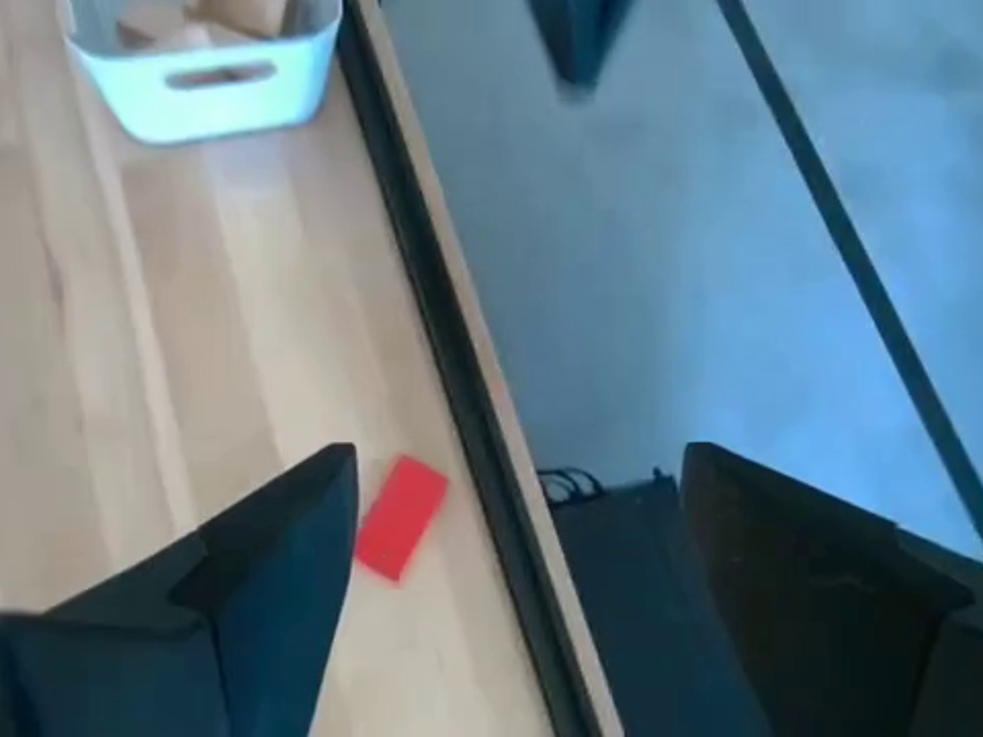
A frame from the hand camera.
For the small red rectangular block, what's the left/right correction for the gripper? It's 3.0 cm to the left.
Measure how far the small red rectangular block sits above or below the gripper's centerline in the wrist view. Just 14.3 cm down.
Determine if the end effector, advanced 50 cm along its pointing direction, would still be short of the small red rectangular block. Nope.
